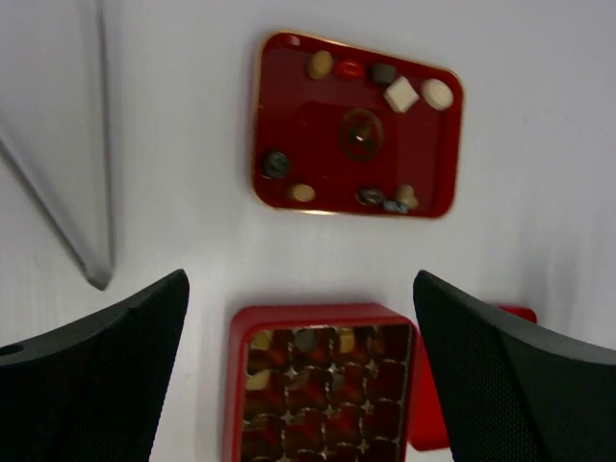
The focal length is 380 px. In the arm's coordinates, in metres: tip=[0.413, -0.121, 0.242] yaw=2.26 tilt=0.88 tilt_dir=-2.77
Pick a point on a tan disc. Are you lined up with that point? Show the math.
Tan disc: pixel (321, 62)
Where the gripper would land if lowered vertically: (219, 239)
Gap right in the image: about 0.096 m
Gap up in the image: about 0.172 m
Image right, in the arm's axes = (cos(yaw), sin(yaw)) = (cos(2.26), sin(2.26)) = (-0.636, 0.772)
Image up, in the arm's axes = (-sin(yaw), cos(yaw)) = (-0.772, -0.636)
Move = gap right * image right + gap up * image up = 0.096 * (-0.636, 0.772) + 0.172 * (-0.772, -0.636) = (-0.194, -0.035) m
Goal = tip + move = (0.413, -0.121) + (-0.194, -0.035) = (0.219, -0.156) m
Distance to move = sqrt((-0.194)^2 + (-0.035)^2) = 0.197 m
Lined up (within 0.02 m)? 0.197 >= 0.02, so no
